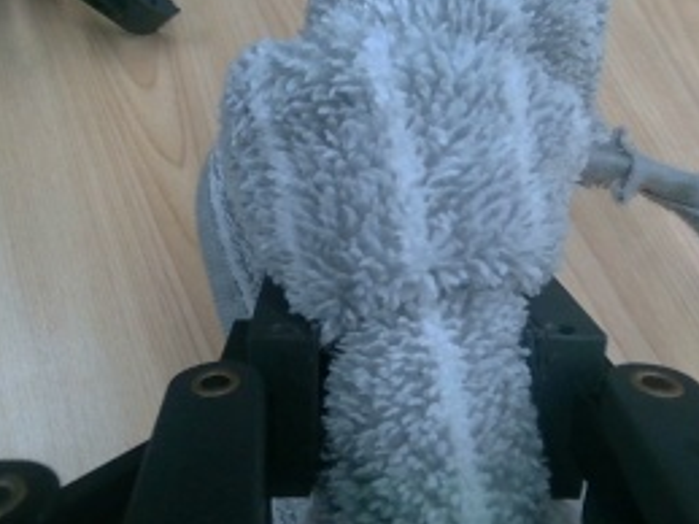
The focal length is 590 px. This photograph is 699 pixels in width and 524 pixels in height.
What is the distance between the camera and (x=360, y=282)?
0.262ft

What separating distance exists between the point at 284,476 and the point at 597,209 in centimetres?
18.5

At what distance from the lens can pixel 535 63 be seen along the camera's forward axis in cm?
8.8

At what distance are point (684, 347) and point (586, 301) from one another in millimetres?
36

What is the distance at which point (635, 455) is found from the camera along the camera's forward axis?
6.2 cm

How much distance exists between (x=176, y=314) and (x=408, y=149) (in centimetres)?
14.8

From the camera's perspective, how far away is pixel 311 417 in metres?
0.077

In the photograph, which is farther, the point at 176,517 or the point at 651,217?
the point at 651,217

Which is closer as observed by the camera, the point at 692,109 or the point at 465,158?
the point at 465,158

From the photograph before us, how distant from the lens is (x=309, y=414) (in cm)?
7.7

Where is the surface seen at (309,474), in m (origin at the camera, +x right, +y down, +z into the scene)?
(-0.005, 0.028, 0.078)

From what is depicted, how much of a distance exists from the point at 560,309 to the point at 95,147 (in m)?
0.201

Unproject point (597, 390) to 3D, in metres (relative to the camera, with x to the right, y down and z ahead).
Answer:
(0.031, 0.016, 0.074)

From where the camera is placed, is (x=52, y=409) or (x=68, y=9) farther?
(x=68, y=9)

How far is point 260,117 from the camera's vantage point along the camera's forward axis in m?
0.084

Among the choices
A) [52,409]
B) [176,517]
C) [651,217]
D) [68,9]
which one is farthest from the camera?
[68,9]

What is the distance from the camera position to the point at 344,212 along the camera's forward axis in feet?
0.263

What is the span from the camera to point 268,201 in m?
0.085

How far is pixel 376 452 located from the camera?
74 millimetres

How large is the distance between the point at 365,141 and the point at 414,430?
0.038 meters

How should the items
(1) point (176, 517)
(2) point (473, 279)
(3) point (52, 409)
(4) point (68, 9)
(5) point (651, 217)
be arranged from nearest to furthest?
(1) point (176, 517) < (2) point (473, 279) < (3) point (52, 409) < (5) point (651, 217) < (4) point (68, 9)

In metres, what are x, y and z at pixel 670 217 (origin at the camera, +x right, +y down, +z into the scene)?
(0.122, -0.017, 0.223)
